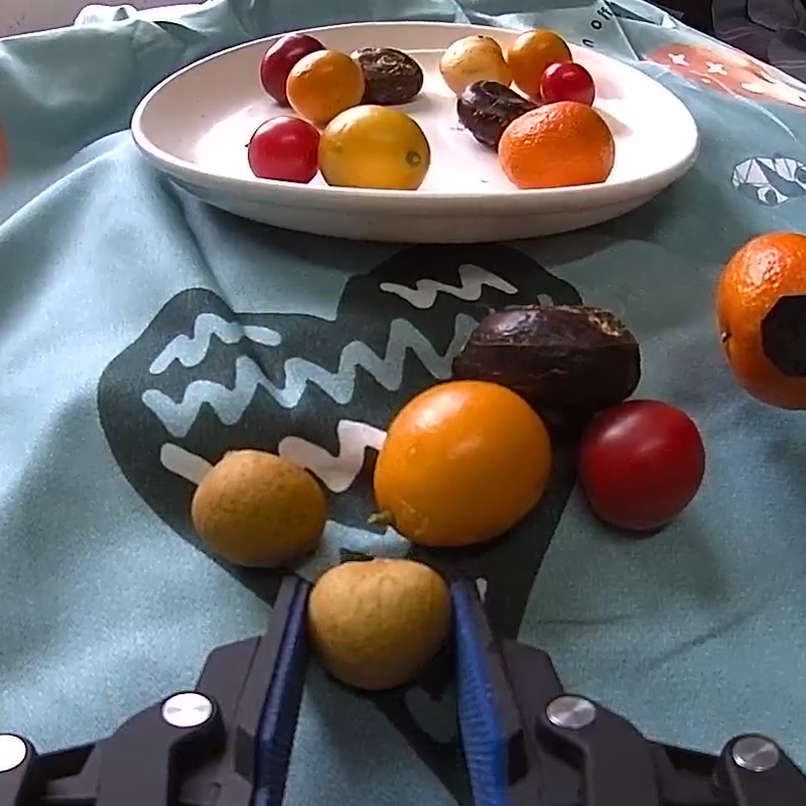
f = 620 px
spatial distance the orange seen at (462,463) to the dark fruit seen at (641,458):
0.04 m
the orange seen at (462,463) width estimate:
0.04 m
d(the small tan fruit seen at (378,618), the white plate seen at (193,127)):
0.25 m
